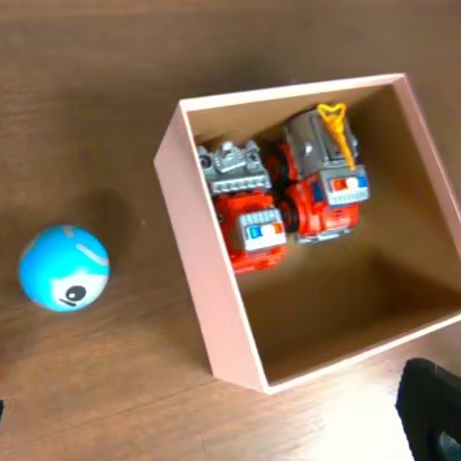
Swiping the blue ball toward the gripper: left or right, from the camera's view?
right
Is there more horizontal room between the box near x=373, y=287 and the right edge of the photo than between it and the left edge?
no
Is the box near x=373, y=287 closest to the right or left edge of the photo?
right
